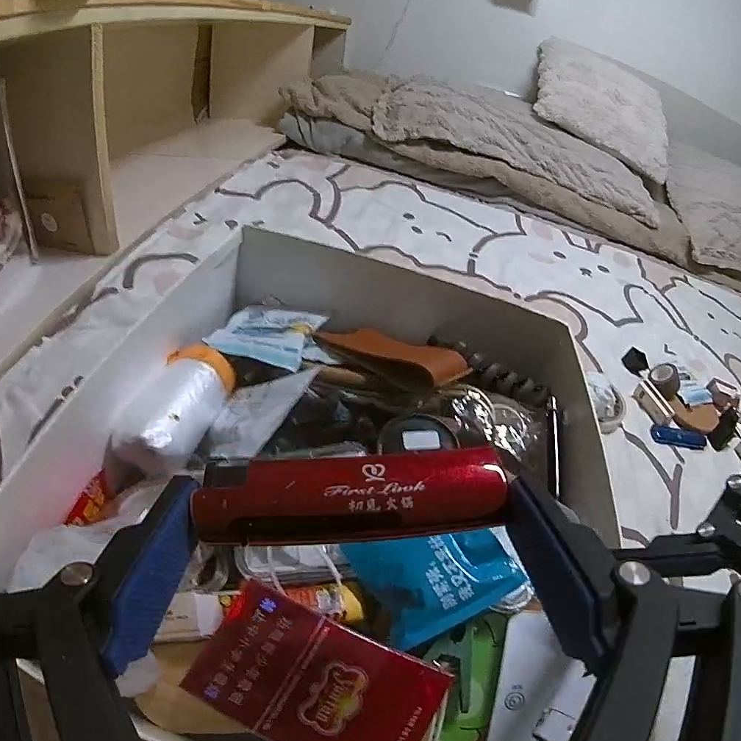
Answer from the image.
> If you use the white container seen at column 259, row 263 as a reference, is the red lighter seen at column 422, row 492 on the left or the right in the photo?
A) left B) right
B) right
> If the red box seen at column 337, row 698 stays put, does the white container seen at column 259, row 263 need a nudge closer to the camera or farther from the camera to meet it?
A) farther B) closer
B) closer
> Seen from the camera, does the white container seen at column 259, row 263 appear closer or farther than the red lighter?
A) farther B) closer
A) farther
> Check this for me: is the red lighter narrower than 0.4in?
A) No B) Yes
A) No
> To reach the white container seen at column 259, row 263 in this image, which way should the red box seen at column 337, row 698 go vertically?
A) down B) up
B) up
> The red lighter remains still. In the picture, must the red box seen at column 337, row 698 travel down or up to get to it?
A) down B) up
B) up
